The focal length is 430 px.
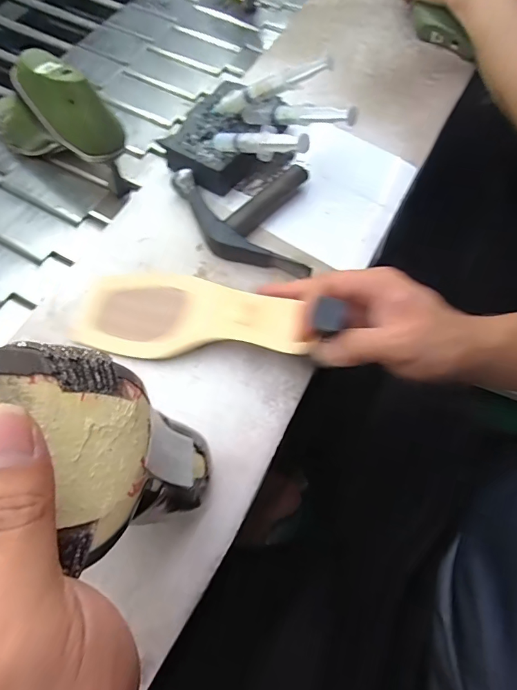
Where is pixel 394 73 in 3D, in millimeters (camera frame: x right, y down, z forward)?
(175, -350, 552)

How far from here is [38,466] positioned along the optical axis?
0.425ft

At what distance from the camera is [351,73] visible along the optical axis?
0.549 m

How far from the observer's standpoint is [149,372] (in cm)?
36.8

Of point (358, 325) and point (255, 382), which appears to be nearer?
point (358, 325)

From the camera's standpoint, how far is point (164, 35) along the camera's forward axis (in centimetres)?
67.2

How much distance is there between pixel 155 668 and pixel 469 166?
702mm

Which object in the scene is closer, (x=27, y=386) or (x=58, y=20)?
(x=27, y=386)

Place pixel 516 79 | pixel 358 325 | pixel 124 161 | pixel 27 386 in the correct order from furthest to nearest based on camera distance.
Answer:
pixel 124 161 → pixel 516 79 → pixel 358 325 → pixel 27 386

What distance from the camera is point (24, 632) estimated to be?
0.350 feet

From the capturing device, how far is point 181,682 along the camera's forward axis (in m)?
0.388

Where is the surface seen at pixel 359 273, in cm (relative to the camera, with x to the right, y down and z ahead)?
(7.4, -5.2, 31.5)

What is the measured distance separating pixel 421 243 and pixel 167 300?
576 millimetres

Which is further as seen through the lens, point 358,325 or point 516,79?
point 516,79

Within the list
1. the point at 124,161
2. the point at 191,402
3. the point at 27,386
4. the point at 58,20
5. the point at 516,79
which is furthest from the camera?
the point at 58,20

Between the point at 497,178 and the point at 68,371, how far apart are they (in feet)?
2.243

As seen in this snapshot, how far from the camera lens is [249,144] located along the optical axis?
1.278 ft

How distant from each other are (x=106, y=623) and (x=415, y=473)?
0.455 metres

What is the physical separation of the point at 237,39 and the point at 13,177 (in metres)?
0.408

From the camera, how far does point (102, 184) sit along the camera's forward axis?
534 millimetres

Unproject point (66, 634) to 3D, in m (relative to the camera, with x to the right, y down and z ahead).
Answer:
(-0.051, 0.077, 0.114)

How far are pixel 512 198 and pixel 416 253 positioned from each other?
18.7cm

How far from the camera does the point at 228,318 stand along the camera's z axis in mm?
362
